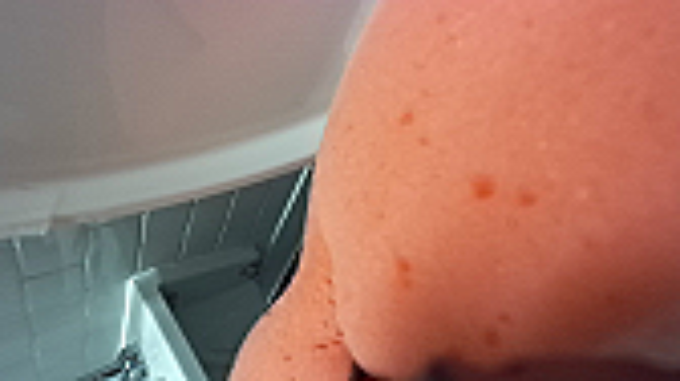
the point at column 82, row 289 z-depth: 59.5 cm
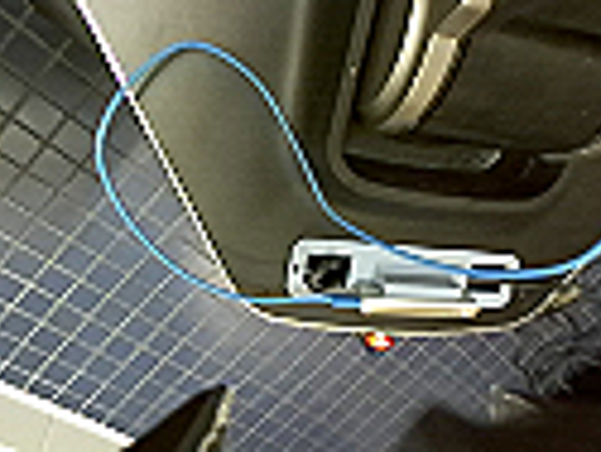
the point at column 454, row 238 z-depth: 39.0 cm
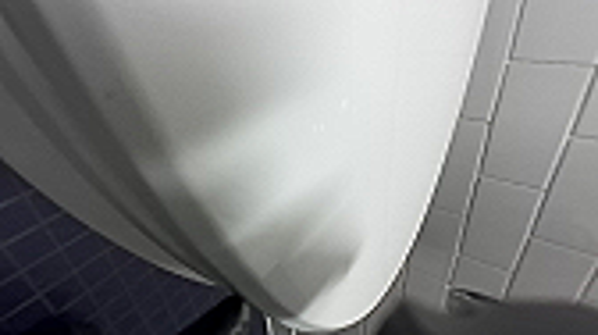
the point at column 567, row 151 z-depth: 38.3 cm
